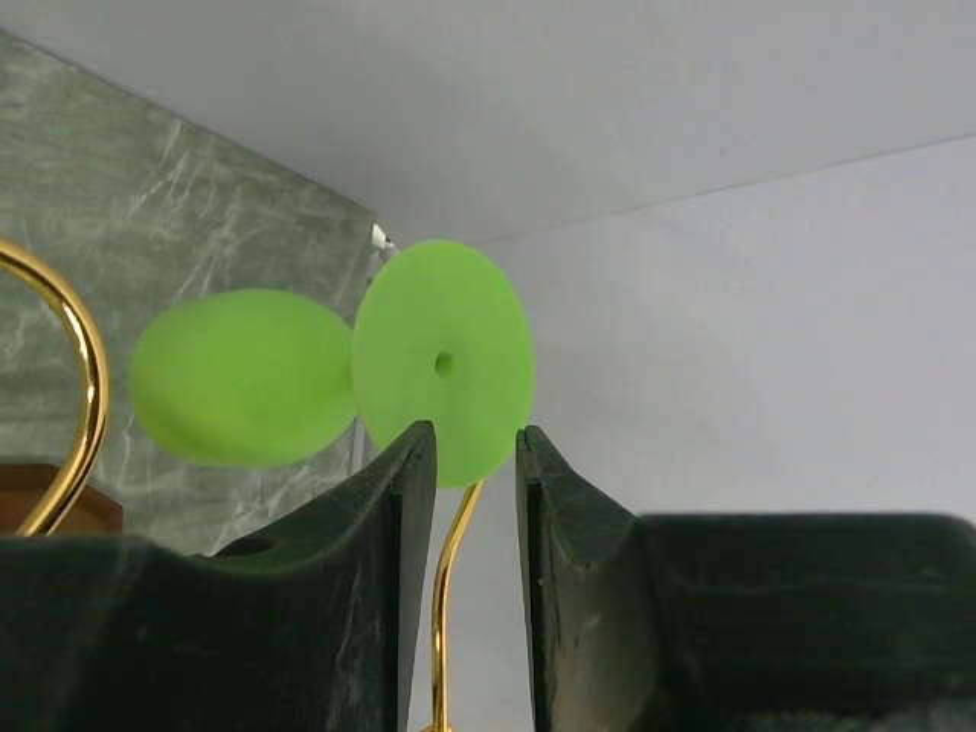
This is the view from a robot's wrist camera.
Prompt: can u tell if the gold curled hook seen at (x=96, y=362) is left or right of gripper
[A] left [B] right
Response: A

